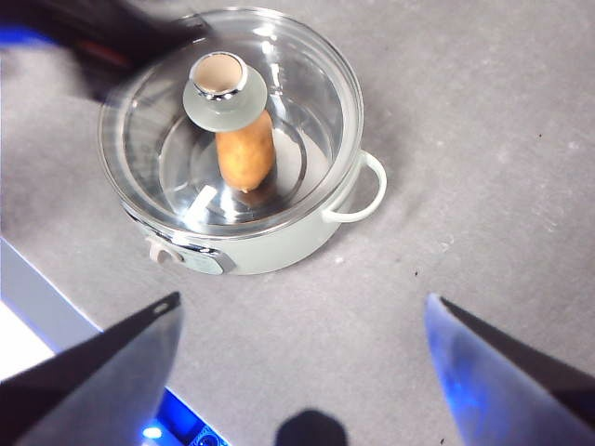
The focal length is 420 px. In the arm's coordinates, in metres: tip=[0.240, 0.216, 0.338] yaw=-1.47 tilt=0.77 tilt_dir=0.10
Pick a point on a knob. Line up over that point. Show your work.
Knob: at (218, 88)
Spot straight below the gripper: (299, 369)
Gap right in the image ≈ -0.068 m
Gap up in the image ≈ 0.193 m
Image right, in the arm's axes = (cos(yaw), sin(yaw)) = (cos(-1.47), sin(-1.47)) = (0.101, -0.995)
Image up, in the arm's axes = (-sin(yaw), cos(yaw)) = (0.995, 0.101)
Move = gap right × image right + gap up × image up = -0.068 × (0.101, -0.995) + 0.193 × (0.995, 0.101) = (0.185, 0.087) m
Target = tip + move = (0.240, 0.216) + (0.185, 0.087) = (0.425, 0.303) m
Distance to move = √(0.185² + 0.087²) = 0.204 m
Lined up before moving (within 0.02 m)? 0.204 ≥ 0.02, so no
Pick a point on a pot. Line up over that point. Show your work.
Pot: at (271, 245)
Spot straight below the gripper: (299, 369)
Gap right in the image ≈ -0.028 m
Gap up in the image ≈ 0.097 m
Image right, in the arm's axes = (cos(yaw), sin(yaw)) = (cos(-1.47), sin(-1.47)) = (0.101, -0.995)
Image up, in the arm's axes = (-sin(yaw), cos(yaw)) = (0.995, 0.101)
Move = gap right × image right + gap up × image up = -0.028 × (0.101, -0.995) + 0.097 × (0.995, 0.101) = (0.094, 0.038) m
Target = tip + move = (0.240, 0.216) + (0.094, 0.038) = (0.334, 0.254) m
Distance to move = √(0.094² + 0.038²) = 0.101 m
Lined up before moving (within 0.02 m)? 0.101 ≥ 0.02, so no
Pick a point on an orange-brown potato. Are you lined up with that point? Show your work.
Orange-brown potato: at (246, 150)
Spot straight below the gripper: (299, 369)
Gap right in the image ≈ -0.056 m
Gap up in the image ≈ 0.194 m
Image right, in the arm's axes = (cos(yaw), sin(yaw)) = (cos(-1.47), sin(-1.47)) = (0.101, -0.995)
Image up, in the arm's axes = (-sin(yaw), cos(yaw)) = (0.995, 0.101)
Move = gap right × image right + gap up × image up = -0.056 × (0.101, -0.995) + 0.194 × (0.995, 0.101) = (0.187, 0.075) m
Target = tip + move = (0.240, 0.216) + (0.187, 0.075) = (0.427, 0.291) m
Distance to move = √(0.187² + 0.075²) = 0.201 m
Lined up (within 0.02 m)? 0.201 ≥ 0.02, so no
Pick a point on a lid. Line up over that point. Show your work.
Lid: at (307, 84)
Spot straight below the gripper: (299, 369)
Gap right in the image ≈ 0.002 m
Gap up in the image ≈ 0.269 m
Image right, in the arm's axes = (cos(yaw), sin(yaw)) = (cos(-1.47), sin(-1.47)) = (0.101, -0.995)
Image up, in the arm's axes = (-sin(yaw), cos(yaw)) = (0.995, 0.101)
Move = gap right × image right + gap up × image up = 0.002 × (0.101, -0.995) + 0.269 × (0.995, 0.101) = (0.268, 0.025) m
Target = tip + move = (0.240, 0.216) + (0.268, 0.025) = (0.508, 0.241) m
Distance to move = √(0.268² + 0.025²) = 0.269 m
Lined up before moving (within 0.02 m)? 0.269 ≥ 0.02, so no
